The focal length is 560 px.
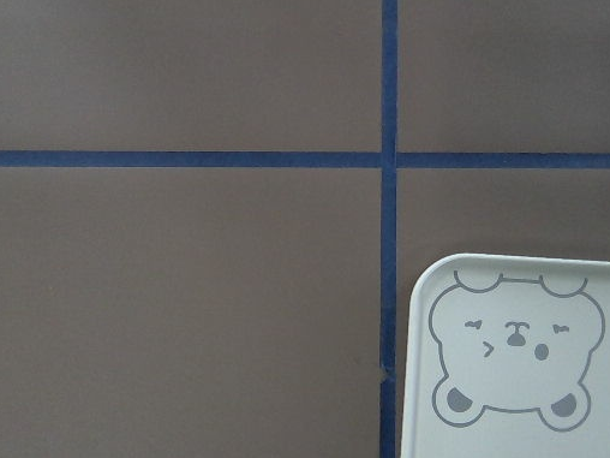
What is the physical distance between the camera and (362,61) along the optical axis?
14.18 inches

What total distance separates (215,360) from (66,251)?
116 millimetres

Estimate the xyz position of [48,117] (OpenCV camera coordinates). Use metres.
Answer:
(-0.162, -0.071, 0.349)

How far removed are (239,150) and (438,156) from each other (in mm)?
127

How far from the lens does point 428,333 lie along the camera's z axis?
13.95 inches

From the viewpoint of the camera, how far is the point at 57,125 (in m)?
0.349

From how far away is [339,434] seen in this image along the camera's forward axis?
351mm

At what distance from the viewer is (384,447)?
353 mm

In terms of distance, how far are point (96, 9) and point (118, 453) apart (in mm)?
281

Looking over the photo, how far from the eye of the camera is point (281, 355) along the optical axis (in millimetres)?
351

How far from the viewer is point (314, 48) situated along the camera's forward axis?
1.177 feet

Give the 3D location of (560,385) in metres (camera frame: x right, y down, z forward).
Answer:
(0.162, 0.099, 0.358)

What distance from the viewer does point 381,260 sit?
0.357 metres

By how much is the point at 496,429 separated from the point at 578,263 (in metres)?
0.117

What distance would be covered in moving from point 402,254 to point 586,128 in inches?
5.61

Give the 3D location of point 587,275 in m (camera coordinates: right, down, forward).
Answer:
(0.179, 0.030, 0.361)

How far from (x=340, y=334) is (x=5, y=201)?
0.748 ft

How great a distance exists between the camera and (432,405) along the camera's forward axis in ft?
1.157
